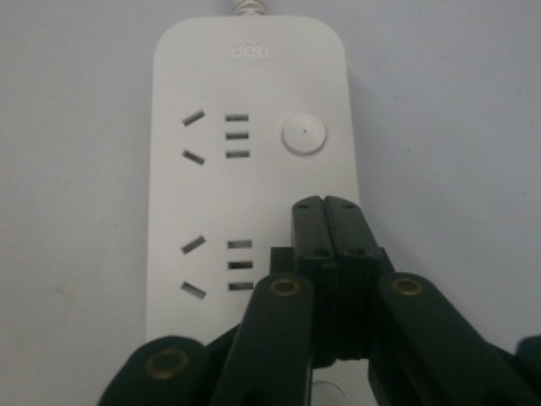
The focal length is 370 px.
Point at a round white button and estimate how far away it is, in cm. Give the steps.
Location: (303, 129)
Opposite edges: (283, 134), (325, 134)
Size in pixels = 325 - 283 = 42 px
True size: about 1.4 cm
Depth = focal length * true size / size in pixels = 370 * 1.4 / 42 = 12.3 cm
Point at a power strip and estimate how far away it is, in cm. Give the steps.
Location: (254, 142)
Opposite edges: (151, 177), (356, 182)
Size in pixels = sqrt((356 - 151)^2 + (182 - 177)^2) = 205 px
True size: about 6.6 cm
Depth = focal length * true size / size in pixels = 370 * 6.6 / 205 = 11.9 cm
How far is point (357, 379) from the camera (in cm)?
9.3
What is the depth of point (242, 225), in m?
0.115
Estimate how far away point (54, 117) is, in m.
0.153
